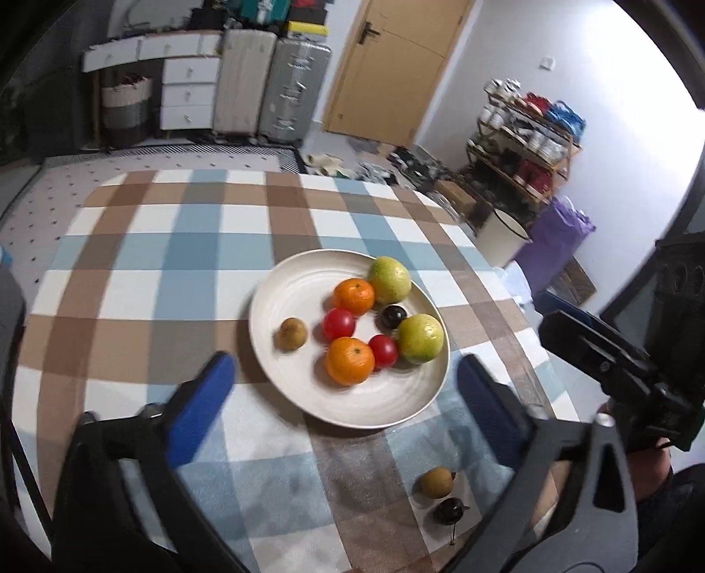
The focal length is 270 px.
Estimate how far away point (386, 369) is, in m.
0.249
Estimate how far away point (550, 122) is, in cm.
95.2
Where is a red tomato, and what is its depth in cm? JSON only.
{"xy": [339, 323], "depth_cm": 23.9}
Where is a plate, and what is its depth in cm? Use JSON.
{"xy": [299, 287], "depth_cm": 28.0}
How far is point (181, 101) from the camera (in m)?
1.142
